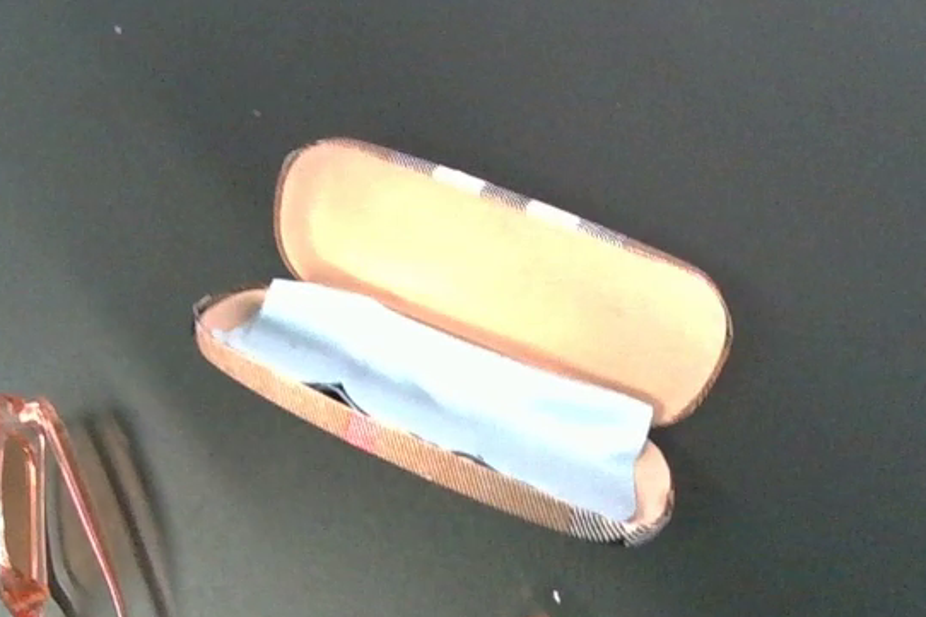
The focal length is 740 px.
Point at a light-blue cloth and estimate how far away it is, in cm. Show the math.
Location: (556, 431)
Edges: (253, 318), (633, 462)
Size in the image = sqrt((633 - 253)^2 + (462 - 318)^2) = 406 px
Physical size ≈ 13.4 cm
Distance from the camera = focal length * physical size / size in the image = 740 * 13.4 / 406 = 24.4 cm
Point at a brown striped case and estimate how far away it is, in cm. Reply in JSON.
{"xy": [486, 264], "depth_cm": 24.8}
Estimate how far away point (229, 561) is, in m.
0.248
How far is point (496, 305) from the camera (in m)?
0.252
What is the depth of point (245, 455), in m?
0.261
